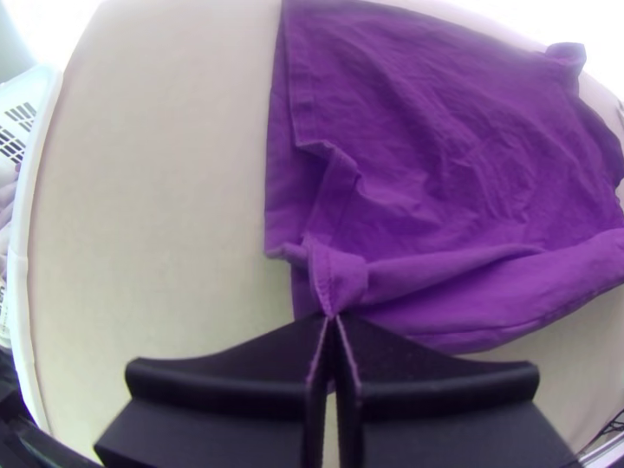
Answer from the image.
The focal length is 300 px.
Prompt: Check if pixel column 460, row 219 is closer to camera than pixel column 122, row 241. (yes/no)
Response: No

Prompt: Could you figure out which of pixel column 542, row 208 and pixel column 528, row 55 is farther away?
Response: pixel column 528, row 55

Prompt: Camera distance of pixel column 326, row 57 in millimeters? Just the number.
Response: 259

